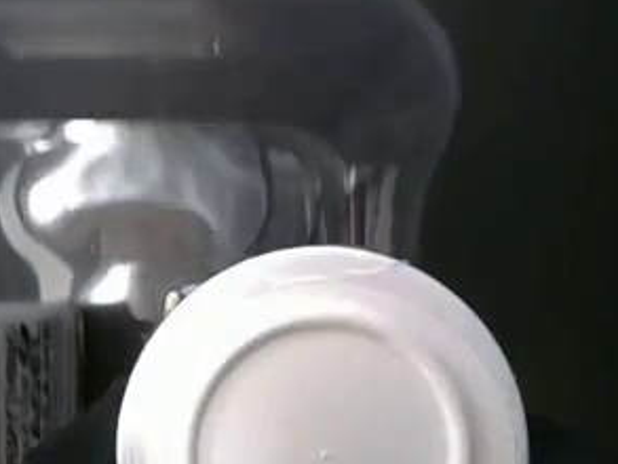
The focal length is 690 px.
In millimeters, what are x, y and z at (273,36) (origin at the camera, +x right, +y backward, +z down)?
(-8, -146, -40)

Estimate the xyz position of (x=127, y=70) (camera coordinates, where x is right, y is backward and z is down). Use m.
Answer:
(-0.044, -0.163, -0.038)

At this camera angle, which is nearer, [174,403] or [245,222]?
[174,403]

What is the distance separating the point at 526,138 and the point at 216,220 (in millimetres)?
96

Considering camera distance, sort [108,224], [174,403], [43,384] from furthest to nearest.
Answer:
[108,224], [43,384], [174,403]

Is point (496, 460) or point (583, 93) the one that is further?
point (583, 93)

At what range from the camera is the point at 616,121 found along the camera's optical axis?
217 mm

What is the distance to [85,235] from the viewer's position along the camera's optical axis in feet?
0.654

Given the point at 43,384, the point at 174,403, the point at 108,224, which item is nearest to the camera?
the point at 174,403

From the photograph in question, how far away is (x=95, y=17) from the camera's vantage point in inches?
5.32

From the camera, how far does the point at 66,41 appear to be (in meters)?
0.146

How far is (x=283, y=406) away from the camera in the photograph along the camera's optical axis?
0.222 feet

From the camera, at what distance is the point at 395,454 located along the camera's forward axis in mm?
67

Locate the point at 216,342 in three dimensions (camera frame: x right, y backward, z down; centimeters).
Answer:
(-1.0, -6.9, 1.1)

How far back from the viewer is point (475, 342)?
7.3 centimetres

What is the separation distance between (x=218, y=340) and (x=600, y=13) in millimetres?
195

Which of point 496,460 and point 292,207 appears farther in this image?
point 292,207

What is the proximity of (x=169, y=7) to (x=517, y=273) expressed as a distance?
13.0 cm

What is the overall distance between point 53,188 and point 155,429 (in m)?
0.150

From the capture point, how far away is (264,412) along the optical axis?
67mm

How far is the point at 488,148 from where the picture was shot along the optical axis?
0.700 feet

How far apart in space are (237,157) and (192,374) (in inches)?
5.65

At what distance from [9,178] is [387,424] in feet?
0.550
